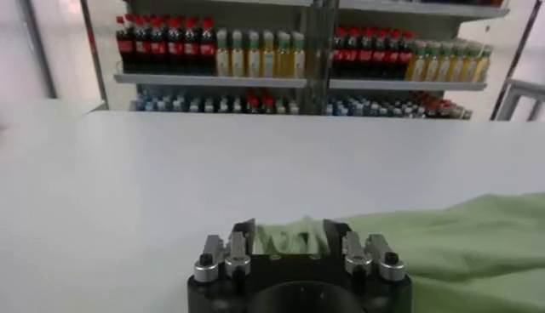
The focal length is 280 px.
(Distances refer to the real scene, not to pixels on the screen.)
So how far is the spot at pixel (x=293, y=25) from the spot at pixel (x=530, y=67)?
roughly 205cm
Where along the depth axis is the spot at pixel (x=479, y=69), counting from the camera?
roughly 149cm
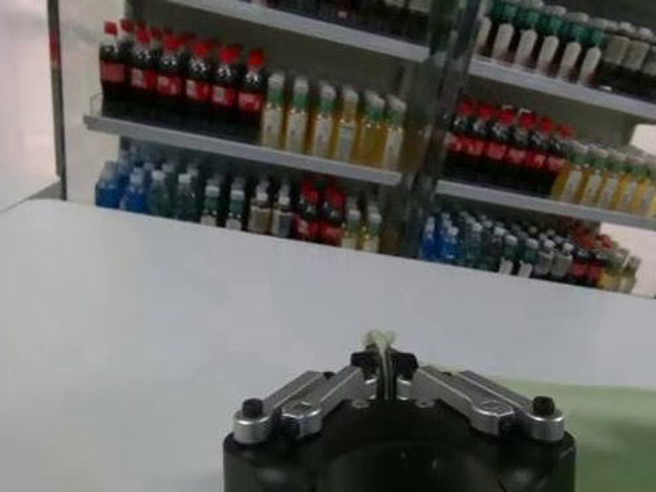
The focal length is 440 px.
So how far is the spot at pixel (x=251, y=32) from the spot at pixel (x=299, y=99)?
roughly 37cm
Where along the depth axis is the spot at pixel (x=579, y=293), counting from the camera?
roughly 57cm
